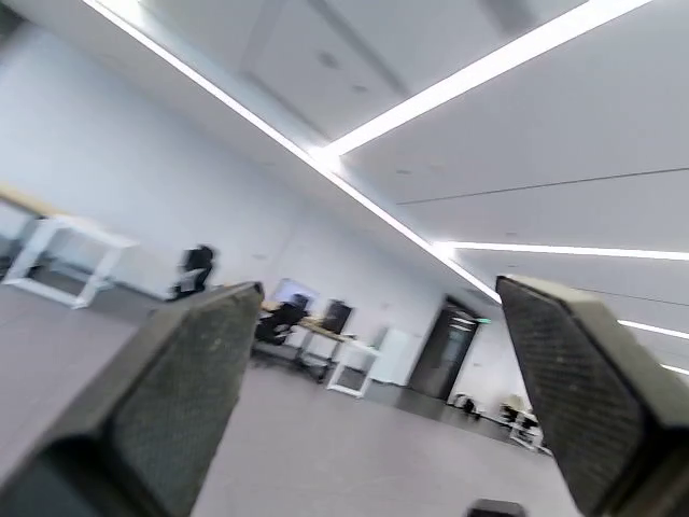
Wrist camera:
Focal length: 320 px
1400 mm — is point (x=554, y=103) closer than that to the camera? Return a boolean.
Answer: False
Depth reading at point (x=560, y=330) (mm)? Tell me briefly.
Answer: Measured from the camera, point (x=560, y=330) is 66 mm away.
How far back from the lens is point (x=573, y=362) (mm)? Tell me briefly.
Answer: The distance from the camera to point (x=573, y=362) is 63 mm.
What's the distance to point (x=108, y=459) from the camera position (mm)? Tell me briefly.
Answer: Along the camera's viewing axis, point (x=108, y=459) is 42 mm out.
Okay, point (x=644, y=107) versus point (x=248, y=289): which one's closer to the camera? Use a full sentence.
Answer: In the depth comparison of point (x=644, y=107) and point (x=248, y=289), the closer one is point (x=248, y=289).
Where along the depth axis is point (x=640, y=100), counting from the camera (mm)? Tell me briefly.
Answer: Point (x=640, y=100) is at a depth of 1648 mm.
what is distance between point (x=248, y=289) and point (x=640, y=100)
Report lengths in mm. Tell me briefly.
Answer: Point (x=248, y=289) and point (x=640, y=100) are 2305 mm apart.
